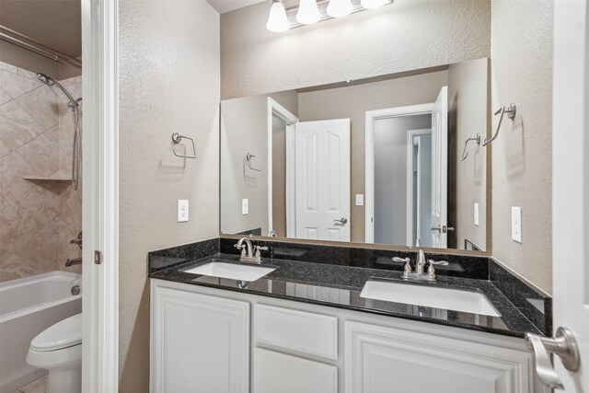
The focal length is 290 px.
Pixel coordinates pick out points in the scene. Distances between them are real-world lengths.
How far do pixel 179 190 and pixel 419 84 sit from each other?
139 cm

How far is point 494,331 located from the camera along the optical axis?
863 mm

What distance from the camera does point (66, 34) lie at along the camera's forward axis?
2189 millimetres

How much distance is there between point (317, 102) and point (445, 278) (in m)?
1.14

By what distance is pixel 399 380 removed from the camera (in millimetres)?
975

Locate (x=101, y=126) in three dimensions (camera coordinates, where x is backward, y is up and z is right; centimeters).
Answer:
(-124, 30, -82)

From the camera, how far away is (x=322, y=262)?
1.65m

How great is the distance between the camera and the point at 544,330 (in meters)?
0.81

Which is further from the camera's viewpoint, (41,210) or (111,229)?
(41,210)

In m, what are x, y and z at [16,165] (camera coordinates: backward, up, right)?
(-2.30, 0.25, -2.20)

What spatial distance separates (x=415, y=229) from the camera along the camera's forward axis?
1.48 m

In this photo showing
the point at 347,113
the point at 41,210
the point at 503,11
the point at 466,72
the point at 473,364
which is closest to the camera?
the point at 473,364

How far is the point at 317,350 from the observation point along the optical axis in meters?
1.09

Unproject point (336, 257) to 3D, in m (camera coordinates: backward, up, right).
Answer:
(-1.62, -0.34, 0.23)

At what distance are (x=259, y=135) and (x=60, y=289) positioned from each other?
230cm

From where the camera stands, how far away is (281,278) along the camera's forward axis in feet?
4.50

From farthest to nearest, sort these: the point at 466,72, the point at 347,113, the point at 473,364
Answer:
the point at 347,113 > the point at 466,72 > the point at 473,364

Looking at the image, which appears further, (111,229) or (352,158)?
(352,158)

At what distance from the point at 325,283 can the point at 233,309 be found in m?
0.41

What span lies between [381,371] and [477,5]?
1.64 m

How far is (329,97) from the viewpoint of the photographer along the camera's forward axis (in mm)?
1661

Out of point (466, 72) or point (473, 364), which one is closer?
point (473, 364)

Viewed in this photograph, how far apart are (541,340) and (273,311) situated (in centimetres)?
86
